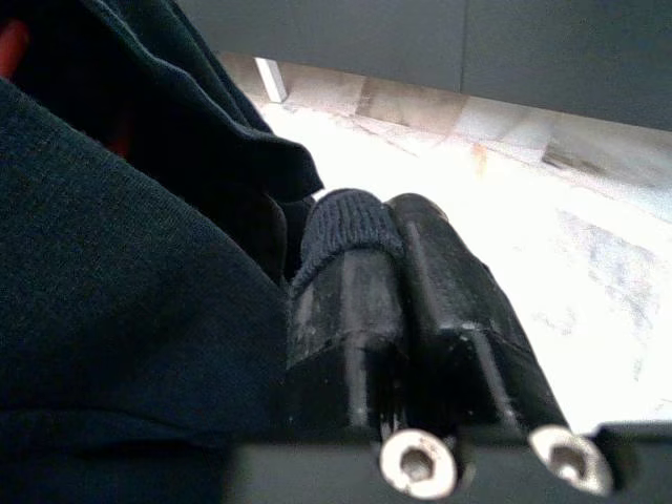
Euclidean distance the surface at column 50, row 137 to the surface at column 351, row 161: 1027 millimeters
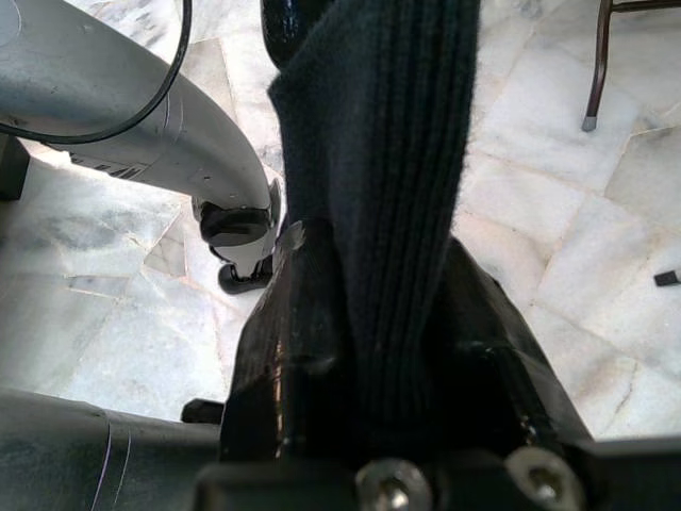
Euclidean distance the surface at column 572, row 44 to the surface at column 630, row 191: 386 millimeters
